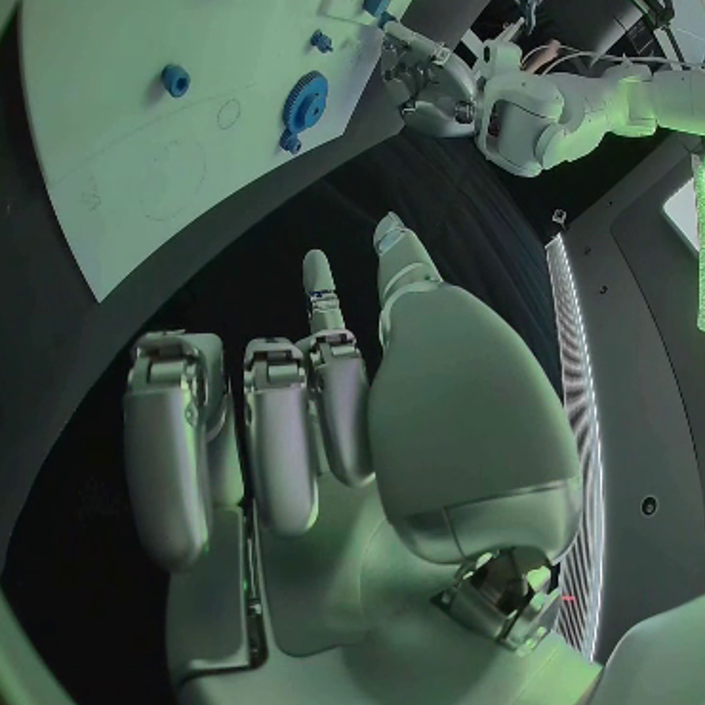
<question>Camera-to-spot at <170, 239> range?</question>
<answer>approx. 0.22 meters</answer>
<question>What's the range from the camera to the spot at <281, 128>?</question>
<answer>approx. 0.24 meters</answer>
<question>Determine the distance from the spot at <584, 351> to the spot at <606, 290>.</question>
<answer>approx. 0.52 meters</answer>
<question>Depth reading at the spot at <584, 351>?</question>
<answer>approx. 1.39 meters</answer>
<question>depth of the spot at <564, 332></question>
<answer>approx. 1.57 meters</answer>
